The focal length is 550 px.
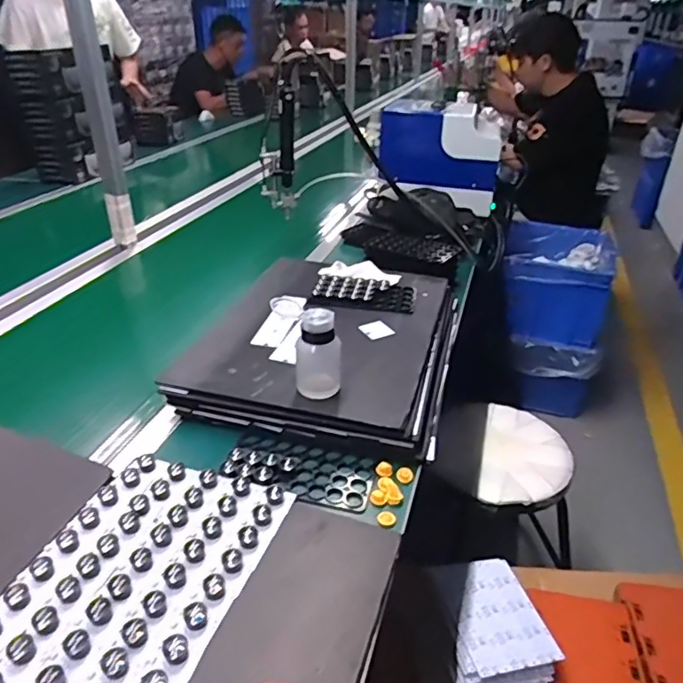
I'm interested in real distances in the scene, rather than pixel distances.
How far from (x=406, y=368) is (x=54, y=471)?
19.68 inches

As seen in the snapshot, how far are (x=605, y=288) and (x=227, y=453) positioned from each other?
1.289 m

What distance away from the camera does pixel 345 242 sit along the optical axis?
134.7cm

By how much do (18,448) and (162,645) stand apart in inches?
14.48

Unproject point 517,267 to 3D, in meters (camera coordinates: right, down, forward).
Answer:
(0.531, -0.223, 1.672)

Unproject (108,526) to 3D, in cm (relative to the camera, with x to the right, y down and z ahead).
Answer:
(-26.0, 20.7, 61.9)

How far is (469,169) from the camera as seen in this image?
1.429 m

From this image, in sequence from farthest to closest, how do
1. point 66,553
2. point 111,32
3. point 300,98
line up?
point 300,98 > point 111,32 > point 66,553

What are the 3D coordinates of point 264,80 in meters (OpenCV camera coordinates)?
(-0.357, -1.216, 2.580)

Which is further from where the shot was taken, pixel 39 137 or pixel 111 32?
pixel 111 32

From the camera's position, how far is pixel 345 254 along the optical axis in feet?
4.339

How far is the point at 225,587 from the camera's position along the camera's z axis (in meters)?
0.565

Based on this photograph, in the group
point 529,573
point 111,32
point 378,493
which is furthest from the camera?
point 111,32

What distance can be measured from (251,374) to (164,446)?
155 millimetres

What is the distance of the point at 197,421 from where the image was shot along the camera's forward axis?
0.790m

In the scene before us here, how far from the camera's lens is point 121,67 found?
2.139 metres

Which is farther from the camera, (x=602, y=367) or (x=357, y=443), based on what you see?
(x=602, y=367)

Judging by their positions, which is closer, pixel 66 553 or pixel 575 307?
pixel 66 553

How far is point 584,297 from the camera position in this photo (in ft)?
5.424

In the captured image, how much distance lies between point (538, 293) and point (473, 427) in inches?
24.37

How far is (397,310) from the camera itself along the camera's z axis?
96.8 cm

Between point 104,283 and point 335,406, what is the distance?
0.868 meters

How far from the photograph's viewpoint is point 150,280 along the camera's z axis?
58.95 inches
